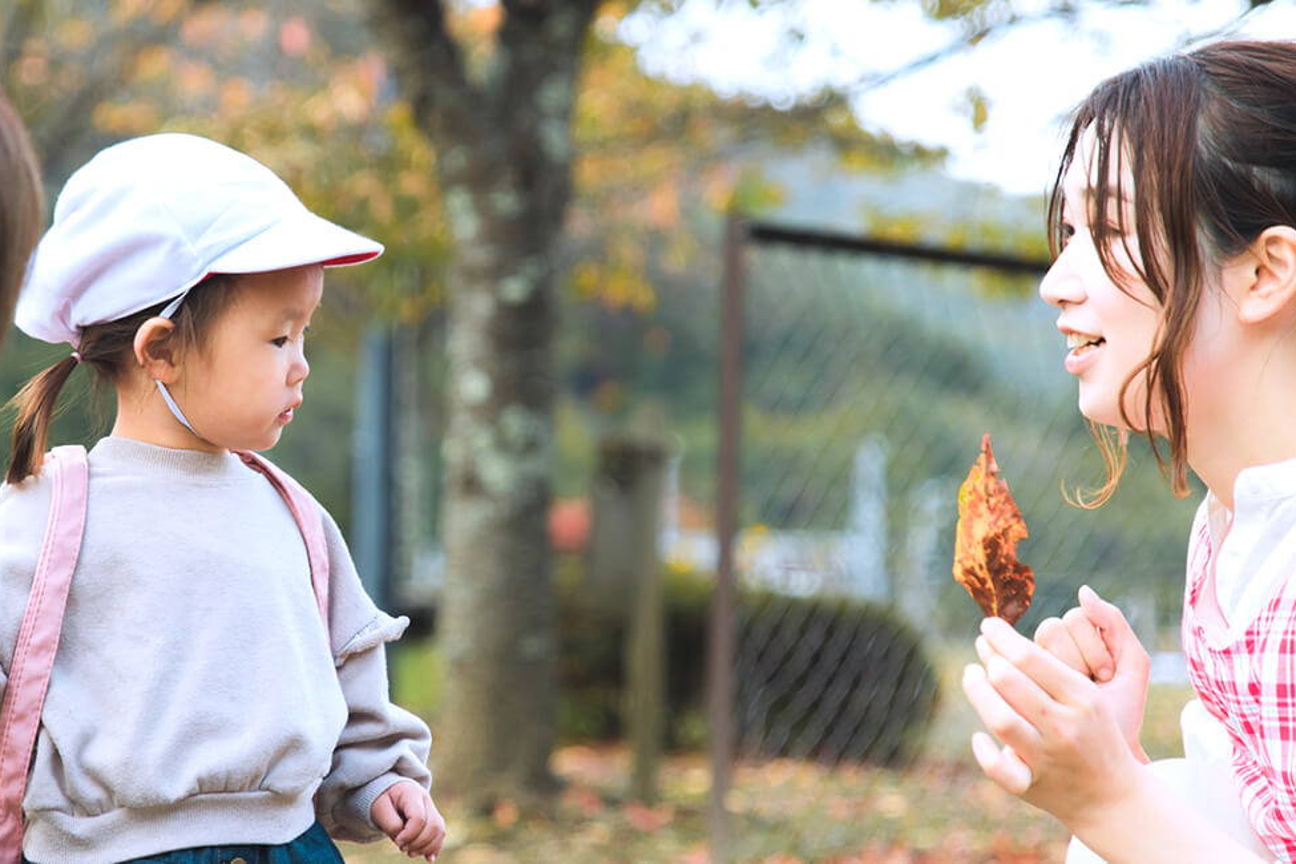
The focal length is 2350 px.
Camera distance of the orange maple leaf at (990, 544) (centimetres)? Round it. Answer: The orange maple leaf at (990, 544) sits about 163cm away.
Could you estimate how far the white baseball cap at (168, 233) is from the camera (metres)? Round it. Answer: Estimated at 1.64m.
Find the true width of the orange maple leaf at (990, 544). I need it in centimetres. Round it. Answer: It measures about 5cm.
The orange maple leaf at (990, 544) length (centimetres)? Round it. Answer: Around 13cm, longest side.
